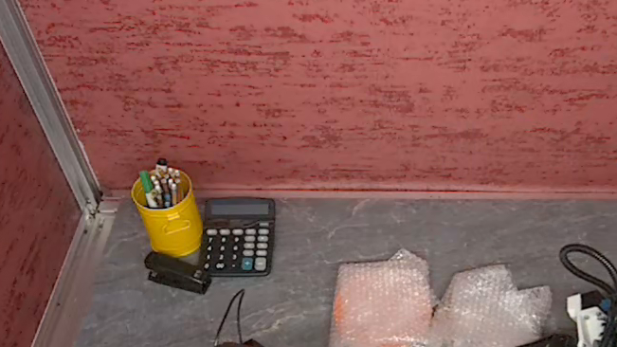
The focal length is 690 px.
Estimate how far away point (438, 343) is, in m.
0.97
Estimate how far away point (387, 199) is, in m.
1.24
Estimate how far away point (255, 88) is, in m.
1.09
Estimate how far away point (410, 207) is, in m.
1.23
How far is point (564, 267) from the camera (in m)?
0.88
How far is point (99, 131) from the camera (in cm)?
116.2
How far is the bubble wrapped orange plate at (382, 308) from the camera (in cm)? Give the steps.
Edges: (333, 308), (432, 308)
Physical span ~ 15.1 cm
Span in pixels = 432 - 333 = 99 px
Depth = focal length * physical span / span in pixels = 690 * 15.1 / 99 = 105.2 cm
